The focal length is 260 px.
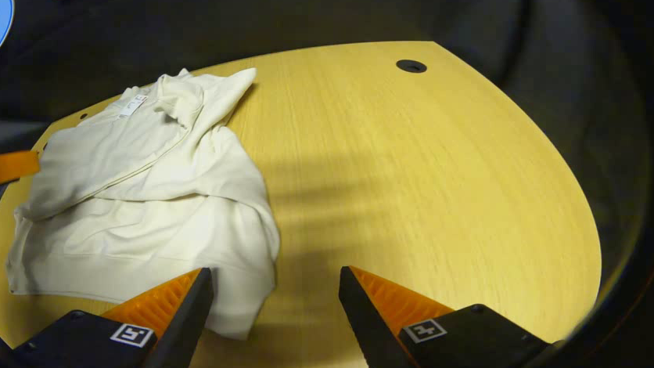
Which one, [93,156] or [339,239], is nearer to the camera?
[339,239]

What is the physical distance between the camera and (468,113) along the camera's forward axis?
31.6 cm

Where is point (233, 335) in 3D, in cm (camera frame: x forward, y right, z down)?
(14.5, -6.0, 12.9)

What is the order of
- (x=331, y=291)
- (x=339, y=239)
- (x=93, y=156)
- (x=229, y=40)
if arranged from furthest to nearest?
1. (x=229, y=40)
2. (x=93, y=156)
3. (x=339, y=239)
4. (x=331, y=291)

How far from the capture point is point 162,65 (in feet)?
1.26

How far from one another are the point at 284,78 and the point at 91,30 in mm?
411

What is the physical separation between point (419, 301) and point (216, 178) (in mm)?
214

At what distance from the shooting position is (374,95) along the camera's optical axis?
1.122 ft

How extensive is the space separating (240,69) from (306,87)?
0.547ft

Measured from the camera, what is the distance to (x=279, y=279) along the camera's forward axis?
190mm

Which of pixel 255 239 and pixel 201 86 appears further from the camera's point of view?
pixel 201 86

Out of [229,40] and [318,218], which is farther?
[229,40]

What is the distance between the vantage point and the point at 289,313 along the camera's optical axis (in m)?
0.17

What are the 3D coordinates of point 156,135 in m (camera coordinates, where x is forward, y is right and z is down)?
(0.288, -0.236, -0.076)

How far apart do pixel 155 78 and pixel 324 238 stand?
1.710 feet

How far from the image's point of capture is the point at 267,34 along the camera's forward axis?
1.305 ft

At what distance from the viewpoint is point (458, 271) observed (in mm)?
187

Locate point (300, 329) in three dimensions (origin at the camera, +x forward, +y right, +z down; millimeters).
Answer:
(164, -13, 127)

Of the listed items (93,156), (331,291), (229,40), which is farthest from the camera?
(229,40)

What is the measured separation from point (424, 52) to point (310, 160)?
0.41 m

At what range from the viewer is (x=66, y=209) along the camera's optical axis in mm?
201

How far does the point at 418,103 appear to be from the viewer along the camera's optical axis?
1.073 feet

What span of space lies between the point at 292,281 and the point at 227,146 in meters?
0.18
